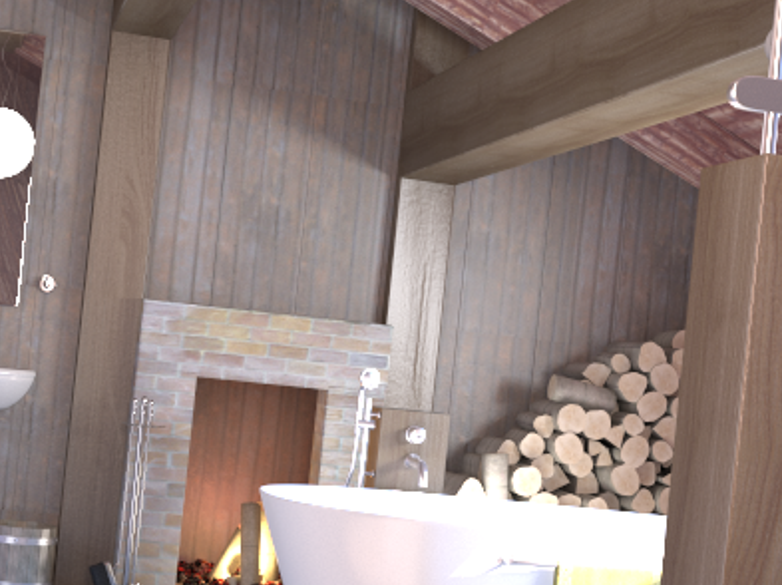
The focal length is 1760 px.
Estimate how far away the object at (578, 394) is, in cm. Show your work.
Edges: (547, 385), (617, 403)
Actual span ≈ 32.6 cm
Span in pixels = √((617 − 547)² + (403 − 385)²) = 72 px
Depth = focal length × actual span ÷ span in pixels = 1760 × 32.6 ÷ 72 = 796.9 cm
